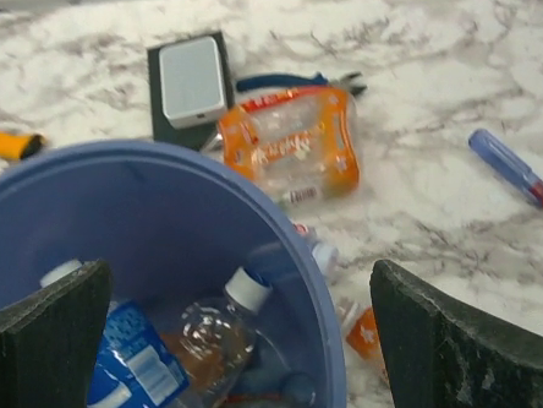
* **point-to-point distance the surface at x=3, y=332–the surface at x=206, y=96:** 47 cm.
* **lens-to-surface at x=131, y=145 distance:** 25 cm.
* **the surface at x=84, y=306 z-depth:** 13 cm.
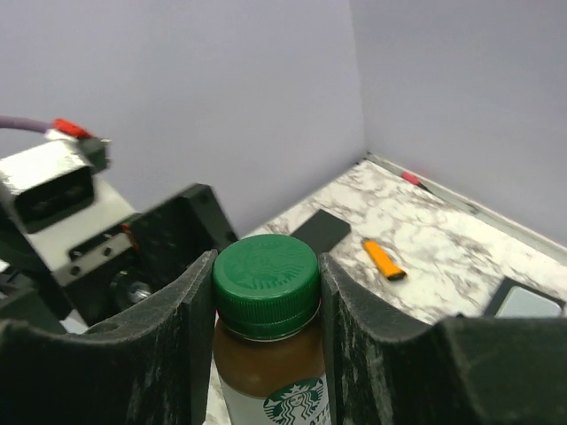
* **point-to-point distance the surface at x=322, y=109–the surface at x=349, y=81:** 10 cm.
* **lens-to-surface at x=349, y=81 distance:** 91 cm.
* **the surface at x=256, y=252 z-depth:** 13 cm.
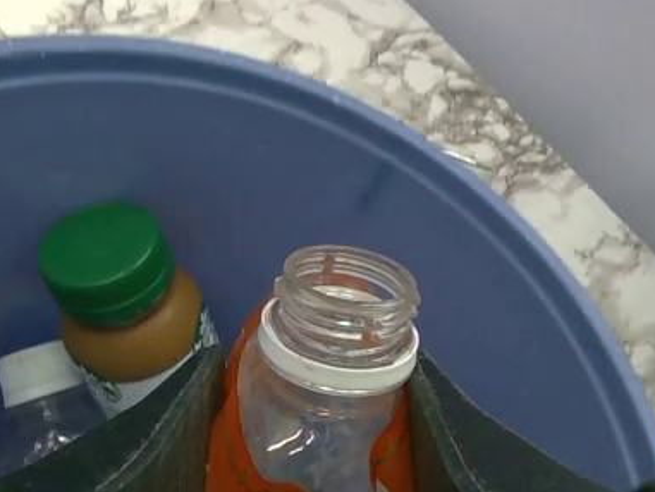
* **point-to-point distance the surface at x=322, y=382–the surface at x=248, y=112:** 11 cm.
* **lens-to-surface at x=248, y=112 distance:** 21 cm.
* **the surface at x=2, y=79 z-depth:** 18 cm.
